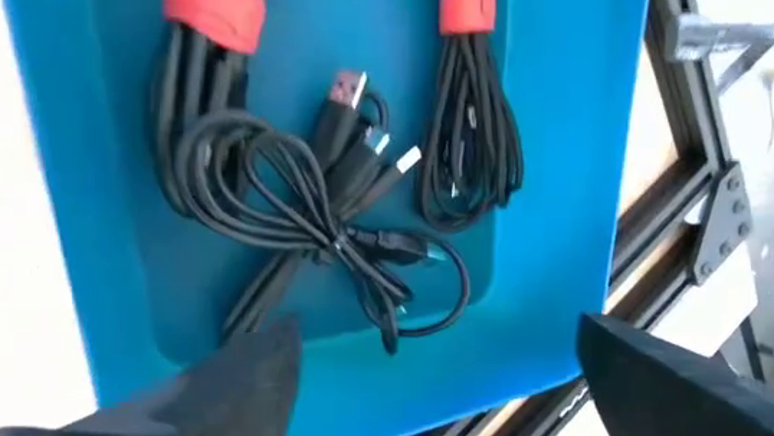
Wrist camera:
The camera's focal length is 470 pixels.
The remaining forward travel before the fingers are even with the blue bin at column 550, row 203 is 0.11 meters.
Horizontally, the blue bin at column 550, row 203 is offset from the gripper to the right.
